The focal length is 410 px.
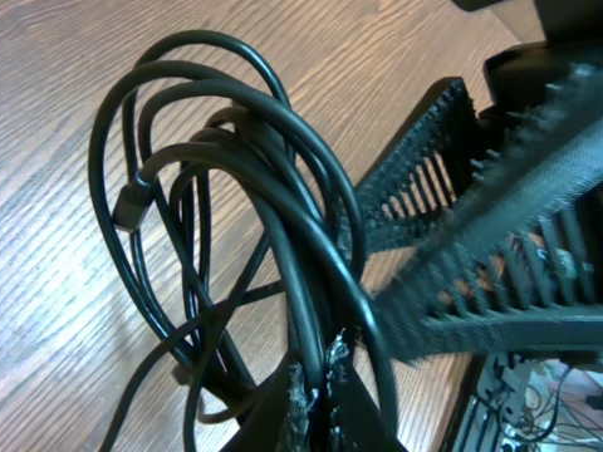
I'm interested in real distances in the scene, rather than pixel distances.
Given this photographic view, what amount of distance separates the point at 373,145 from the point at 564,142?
1.468ft

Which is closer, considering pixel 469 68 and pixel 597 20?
pixel 597 20

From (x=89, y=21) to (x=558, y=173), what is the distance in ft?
1.496

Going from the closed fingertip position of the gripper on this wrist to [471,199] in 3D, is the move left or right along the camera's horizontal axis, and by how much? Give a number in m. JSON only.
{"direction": "right", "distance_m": 0.033}

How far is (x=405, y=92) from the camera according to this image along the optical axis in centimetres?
56.9

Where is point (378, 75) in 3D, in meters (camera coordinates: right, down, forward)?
(0.107, -0.207, 0.556)

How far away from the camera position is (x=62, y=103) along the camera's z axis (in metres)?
0.371

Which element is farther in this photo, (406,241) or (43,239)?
(43,239)

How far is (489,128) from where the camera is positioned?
15.4 cm

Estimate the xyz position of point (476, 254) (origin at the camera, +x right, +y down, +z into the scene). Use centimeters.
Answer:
(3.9, 0.6, 8.8)

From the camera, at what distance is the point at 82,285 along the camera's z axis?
335 mm

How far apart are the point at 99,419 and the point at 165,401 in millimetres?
47

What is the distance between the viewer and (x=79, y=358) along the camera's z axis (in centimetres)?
31.9

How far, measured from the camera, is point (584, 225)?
0.093 metres

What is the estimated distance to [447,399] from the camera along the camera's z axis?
1.466 feet

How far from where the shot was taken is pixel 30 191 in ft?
1.115

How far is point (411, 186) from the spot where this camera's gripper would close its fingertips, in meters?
0.092

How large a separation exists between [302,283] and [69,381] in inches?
11.76

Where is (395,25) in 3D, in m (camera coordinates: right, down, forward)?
(0.142, -0.302, 0.606)

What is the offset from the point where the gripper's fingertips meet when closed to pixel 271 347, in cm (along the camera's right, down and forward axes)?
(-3.1, 7.9, 28.8)

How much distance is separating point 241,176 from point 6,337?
12.00 inches

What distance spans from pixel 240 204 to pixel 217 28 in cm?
21.2

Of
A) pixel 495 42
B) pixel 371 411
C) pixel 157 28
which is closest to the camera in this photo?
pixel 371 411

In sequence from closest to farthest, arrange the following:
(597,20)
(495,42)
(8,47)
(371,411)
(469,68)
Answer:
(371,411)
(597,20)
(8,47)
(469,68)
(495,42)

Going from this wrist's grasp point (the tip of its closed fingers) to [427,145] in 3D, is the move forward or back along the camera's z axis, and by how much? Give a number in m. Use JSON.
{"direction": "forward", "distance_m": 0.058}

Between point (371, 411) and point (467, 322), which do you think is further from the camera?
point (467, 322)

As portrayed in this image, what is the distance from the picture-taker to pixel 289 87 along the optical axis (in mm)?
485
